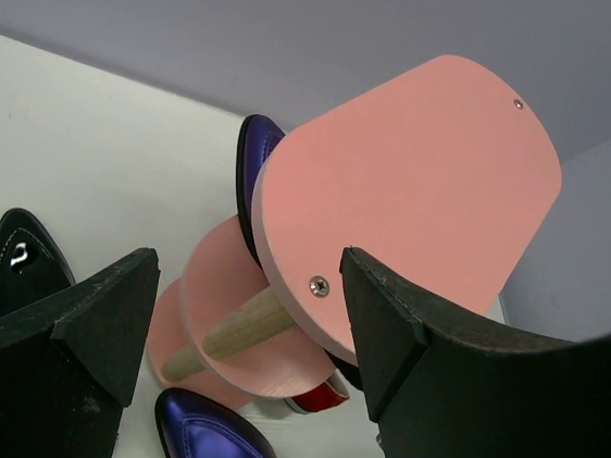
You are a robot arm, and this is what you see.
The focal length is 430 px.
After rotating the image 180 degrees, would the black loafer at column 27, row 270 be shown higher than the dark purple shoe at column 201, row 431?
no

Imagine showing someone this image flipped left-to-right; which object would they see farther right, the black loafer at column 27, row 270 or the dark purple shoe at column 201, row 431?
the black loafer

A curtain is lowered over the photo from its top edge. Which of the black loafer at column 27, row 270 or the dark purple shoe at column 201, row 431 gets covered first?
the black loafer

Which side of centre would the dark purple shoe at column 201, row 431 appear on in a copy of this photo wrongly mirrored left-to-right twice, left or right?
left

